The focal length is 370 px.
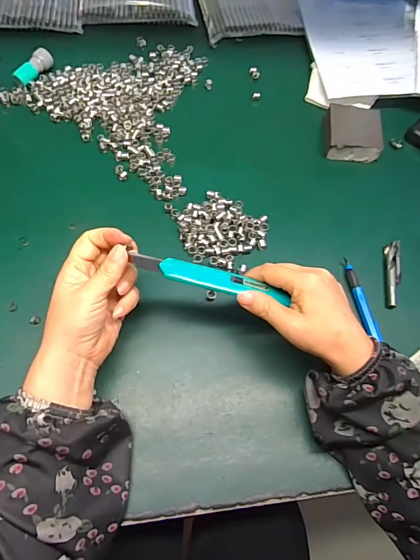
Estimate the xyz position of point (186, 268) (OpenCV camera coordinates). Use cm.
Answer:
(-2.0, -0.9, 32.2)

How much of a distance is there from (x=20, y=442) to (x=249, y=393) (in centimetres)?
19.7

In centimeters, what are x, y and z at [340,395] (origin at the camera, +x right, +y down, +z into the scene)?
(10.6, 9.4, 30.4)

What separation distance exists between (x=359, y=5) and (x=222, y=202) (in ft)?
1.779

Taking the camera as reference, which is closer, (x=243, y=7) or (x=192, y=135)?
(x=192, y=135)

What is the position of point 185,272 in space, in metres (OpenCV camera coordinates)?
(-0.021, -0.006, 0.321)

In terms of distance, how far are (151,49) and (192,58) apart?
0.219ft

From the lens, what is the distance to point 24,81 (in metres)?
0.521

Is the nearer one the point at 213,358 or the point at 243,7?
the point at 213,358

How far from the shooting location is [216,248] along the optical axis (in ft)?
1.383

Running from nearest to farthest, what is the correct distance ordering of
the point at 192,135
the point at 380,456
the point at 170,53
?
the point at 380,456 < the point at 192,135 < the point at 170,53

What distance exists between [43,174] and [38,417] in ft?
1.015

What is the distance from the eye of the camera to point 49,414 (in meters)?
0.279

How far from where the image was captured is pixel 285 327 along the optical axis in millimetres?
303

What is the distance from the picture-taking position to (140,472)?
327 millimetres

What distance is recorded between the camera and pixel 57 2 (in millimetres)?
596

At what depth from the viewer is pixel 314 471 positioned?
1.101 feet

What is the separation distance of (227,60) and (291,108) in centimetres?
13.4

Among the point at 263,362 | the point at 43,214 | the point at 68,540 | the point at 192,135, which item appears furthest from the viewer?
the point at 192,135

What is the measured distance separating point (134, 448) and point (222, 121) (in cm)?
44.0

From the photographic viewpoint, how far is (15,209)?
43.8 cm

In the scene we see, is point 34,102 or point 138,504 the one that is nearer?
point 138,504

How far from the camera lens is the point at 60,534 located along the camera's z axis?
264mm
